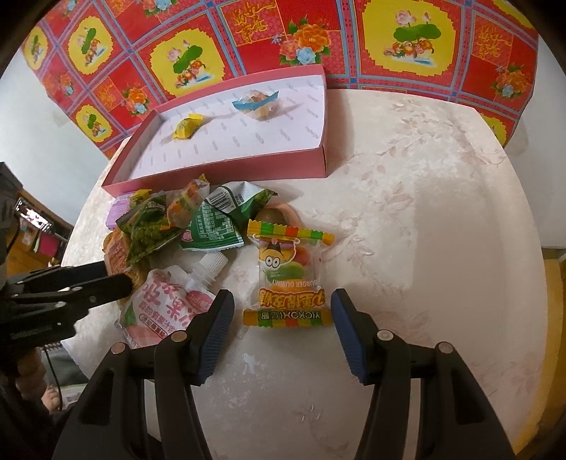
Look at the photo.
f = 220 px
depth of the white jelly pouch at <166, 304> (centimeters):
11.7
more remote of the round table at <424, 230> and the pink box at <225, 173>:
pink box
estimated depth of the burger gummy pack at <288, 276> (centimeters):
11.7
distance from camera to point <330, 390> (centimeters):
10.1
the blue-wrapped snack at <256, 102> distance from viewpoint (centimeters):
18.6
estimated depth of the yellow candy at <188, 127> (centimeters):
23.3
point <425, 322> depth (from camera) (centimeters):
10.3
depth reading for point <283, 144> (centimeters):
19.1
